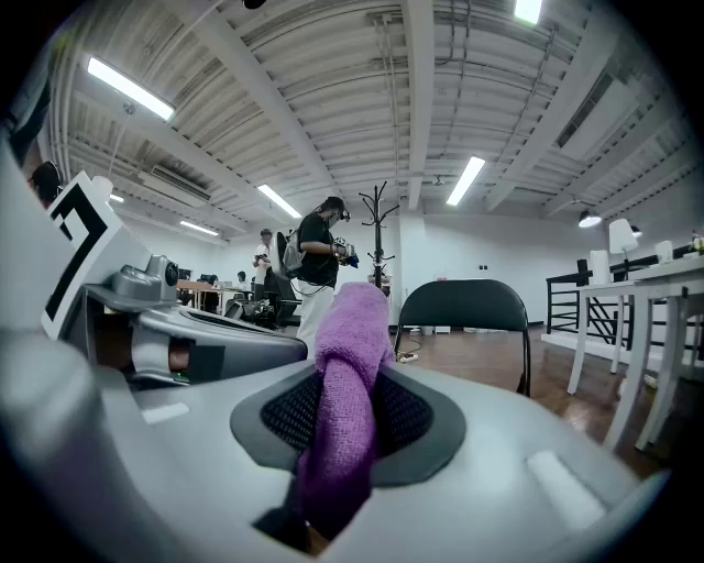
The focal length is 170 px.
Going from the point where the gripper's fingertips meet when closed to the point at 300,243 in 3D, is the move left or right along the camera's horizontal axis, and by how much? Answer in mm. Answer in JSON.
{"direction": "left", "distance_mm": 354}

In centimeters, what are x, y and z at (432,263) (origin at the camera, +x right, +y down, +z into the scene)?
(176.3, -29.5, 329.2)

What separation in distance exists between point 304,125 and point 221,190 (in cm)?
244.0

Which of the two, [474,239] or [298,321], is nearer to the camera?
[298,321]

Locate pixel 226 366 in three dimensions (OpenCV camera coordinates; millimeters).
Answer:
(-70, 51, 75)

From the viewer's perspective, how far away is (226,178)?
2.26 metres

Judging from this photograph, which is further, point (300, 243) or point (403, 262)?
point (403, 262)

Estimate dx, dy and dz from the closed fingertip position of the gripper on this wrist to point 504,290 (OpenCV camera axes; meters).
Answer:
(0.527, -0.007, 0.331)

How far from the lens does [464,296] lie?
1.693 feet

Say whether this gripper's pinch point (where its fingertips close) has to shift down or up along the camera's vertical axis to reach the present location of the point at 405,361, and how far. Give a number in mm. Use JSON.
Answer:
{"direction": "down", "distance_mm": 864}

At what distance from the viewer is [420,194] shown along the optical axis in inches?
129.39

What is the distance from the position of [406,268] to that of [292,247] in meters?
2.63

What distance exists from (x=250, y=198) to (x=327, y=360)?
3.79 metres

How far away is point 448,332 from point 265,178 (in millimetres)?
4617

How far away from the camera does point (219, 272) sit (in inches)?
166.00

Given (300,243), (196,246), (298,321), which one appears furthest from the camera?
(196,246)

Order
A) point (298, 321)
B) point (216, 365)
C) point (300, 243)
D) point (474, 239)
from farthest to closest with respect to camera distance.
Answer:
point (474, 239)
point (298, 321)
point (300, 243)
point (216, 365)

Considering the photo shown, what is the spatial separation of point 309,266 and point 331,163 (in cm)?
224.5

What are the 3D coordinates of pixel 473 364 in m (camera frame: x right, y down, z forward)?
(1.306, 0.921, 1.391)

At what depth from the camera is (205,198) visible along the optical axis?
7.995 ft

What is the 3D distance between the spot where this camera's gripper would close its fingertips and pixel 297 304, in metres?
1.66

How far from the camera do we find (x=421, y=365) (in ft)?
5.01

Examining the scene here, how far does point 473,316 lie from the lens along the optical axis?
46.7 cm

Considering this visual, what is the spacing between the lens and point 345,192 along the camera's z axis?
3322 mm

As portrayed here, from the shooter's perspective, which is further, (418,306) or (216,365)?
(418,306)

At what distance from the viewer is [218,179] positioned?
2.17 metres

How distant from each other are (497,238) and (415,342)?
298.4 centimetres
